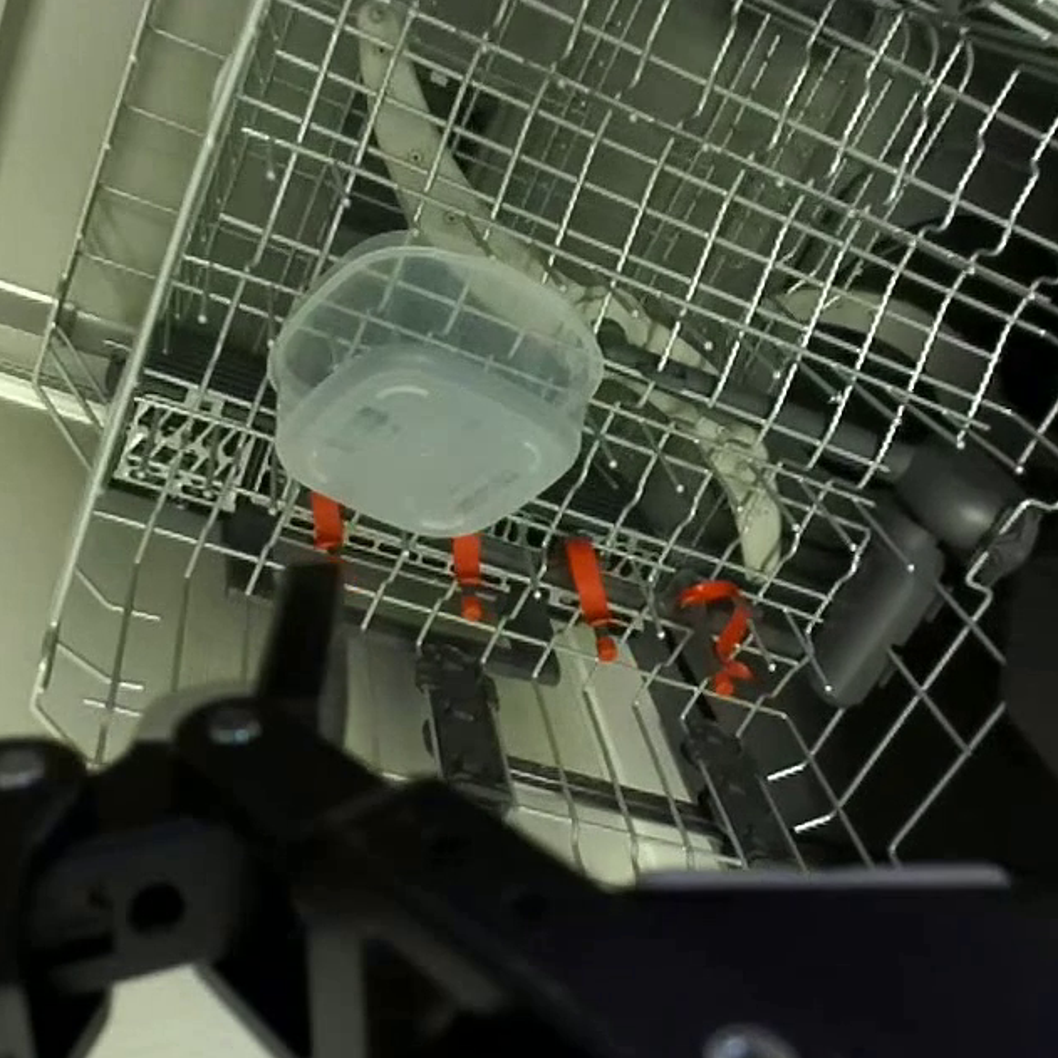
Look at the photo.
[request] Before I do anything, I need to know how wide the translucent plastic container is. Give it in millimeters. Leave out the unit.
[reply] 180
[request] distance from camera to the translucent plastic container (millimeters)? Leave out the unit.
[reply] 597
